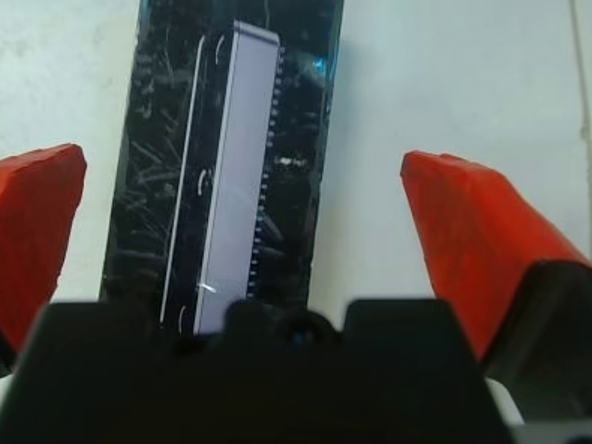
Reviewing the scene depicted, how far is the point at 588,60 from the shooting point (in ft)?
0.540

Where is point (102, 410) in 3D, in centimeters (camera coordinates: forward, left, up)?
(4.7, 2.1, -2.0)

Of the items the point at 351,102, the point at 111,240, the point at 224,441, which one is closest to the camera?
the point at 224,441

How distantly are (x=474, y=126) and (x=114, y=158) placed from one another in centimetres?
12.0

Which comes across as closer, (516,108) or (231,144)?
(231,144)

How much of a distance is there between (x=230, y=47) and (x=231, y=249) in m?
0.056

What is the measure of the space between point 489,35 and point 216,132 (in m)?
0.102

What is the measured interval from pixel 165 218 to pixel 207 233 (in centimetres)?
1.2

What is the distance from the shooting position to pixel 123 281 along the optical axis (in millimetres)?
117

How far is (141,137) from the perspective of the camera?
11.8 cm

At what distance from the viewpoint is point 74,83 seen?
13.6cm

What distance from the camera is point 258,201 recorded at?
0.123 meters

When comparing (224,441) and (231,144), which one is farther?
(231,144)

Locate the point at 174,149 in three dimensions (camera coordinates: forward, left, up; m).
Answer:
(0.119, 0.033, 0.020)

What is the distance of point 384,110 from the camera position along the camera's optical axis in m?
0.153

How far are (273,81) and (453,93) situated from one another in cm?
6.8

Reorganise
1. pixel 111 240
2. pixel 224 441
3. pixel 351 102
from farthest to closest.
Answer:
pixel 351 102
pixel 111 240
pixel 224 441

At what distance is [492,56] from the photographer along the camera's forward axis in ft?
0.520

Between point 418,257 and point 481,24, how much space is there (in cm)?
8.1

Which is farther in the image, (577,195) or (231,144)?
(577,195)

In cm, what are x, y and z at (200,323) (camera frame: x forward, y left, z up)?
(12.1, 2.6, -2.7)

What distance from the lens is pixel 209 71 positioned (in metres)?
0.120

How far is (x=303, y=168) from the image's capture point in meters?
0.125
